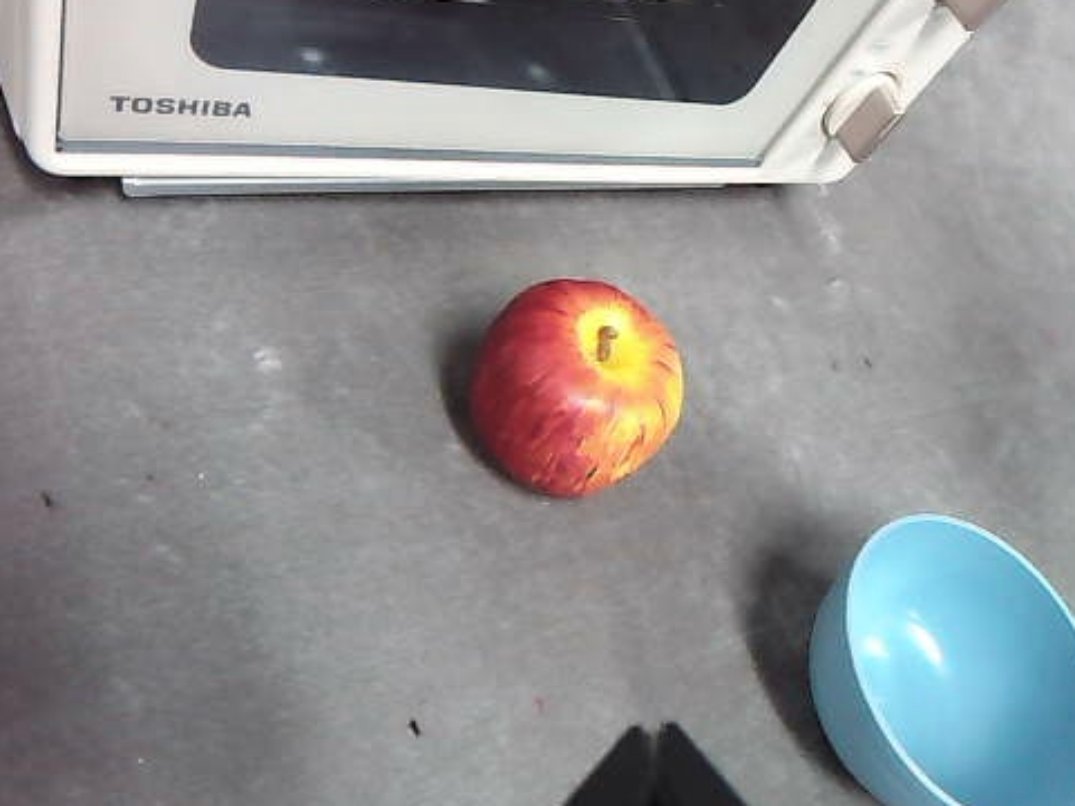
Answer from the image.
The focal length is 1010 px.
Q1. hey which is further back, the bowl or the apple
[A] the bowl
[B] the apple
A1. [A]

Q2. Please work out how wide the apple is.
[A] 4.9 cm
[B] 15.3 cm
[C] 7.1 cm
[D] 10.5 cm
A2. [C]

